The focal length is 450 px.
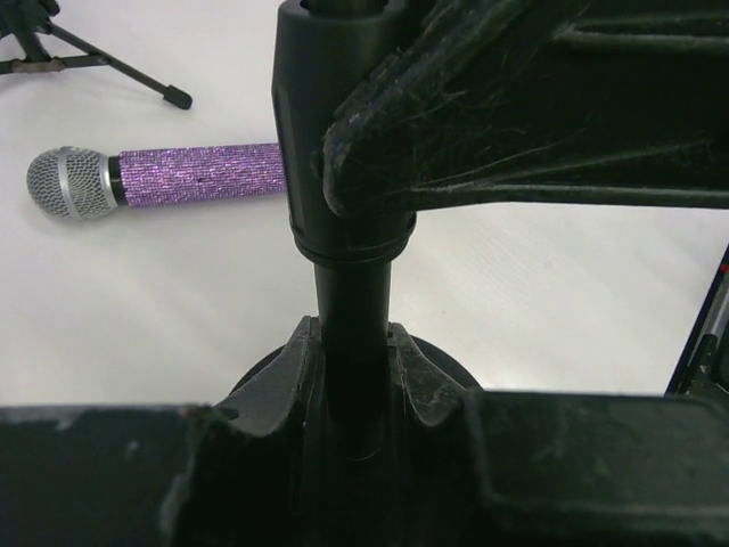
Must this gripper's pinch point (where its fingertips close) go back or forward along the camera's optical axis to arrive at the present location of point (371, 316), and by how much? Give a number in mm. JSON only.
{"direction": "back", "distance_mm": 43}

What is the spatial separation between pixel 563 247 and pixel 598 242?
4.1 centimetres

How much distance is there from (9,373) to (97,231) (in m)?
0.108

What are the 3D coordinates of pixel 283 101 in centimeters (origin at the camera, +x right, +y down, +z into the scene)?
(-1.4, -2.9, 7.5)

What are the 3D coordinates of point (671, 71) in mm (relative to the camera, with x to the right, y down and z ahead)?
(43, -29, 62)

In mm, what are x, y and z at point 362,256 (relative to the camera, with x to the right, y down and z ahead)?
(-1, -4, 92)

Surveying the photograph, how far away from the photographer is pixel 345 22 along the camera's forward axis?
0.066 m

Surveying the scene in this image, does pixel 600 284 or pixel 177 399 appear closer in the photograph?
pixel 177 399

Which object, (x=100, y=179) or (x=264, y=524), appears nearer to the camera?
(x=264, y=524)

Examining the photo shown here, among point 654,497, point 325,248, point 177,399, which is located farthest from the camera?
point 177,399

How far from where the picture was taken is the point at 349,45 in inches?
2.65

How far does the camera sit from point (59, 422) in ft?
0.109

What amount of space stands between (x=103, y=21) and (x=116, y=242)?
0.709 feet

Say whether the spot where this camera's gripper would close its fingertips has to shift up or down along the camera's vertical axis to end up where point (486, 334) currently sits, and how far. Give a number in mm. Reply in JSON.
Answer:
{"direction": "down", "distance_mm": 29}

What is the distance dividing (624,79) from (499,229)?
347 mm

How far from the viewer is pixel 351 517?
121mm

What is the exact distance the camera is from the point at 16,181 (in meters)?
0.325

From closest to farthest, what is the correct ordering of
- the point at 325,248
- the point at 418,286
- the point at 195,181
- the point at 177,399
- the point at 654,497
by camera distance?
the point at 654,497 → the point at 325,248 → the point at 177,399 → the point at 195,181 → the point at 418,286

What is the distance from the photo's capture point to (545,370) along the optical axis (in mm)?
361

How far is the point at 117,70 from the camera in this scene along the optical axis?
34.7 cm

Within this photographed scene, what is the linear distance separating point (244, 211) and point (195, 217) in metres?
0.037

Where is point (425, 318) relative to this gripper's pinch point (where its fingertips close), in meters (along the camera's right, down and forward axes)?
(0.051, 0.016, 0.206)

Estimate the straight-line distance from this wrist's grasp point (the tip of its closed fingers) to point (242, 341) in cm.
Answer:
19.2

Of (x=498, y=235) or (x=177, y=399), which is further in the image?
(x=498, y=235)

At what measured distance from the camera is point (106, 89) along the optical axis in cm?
36.7

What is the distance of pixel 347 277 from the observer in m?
0.096

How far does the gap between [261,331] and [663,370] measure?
0.344m
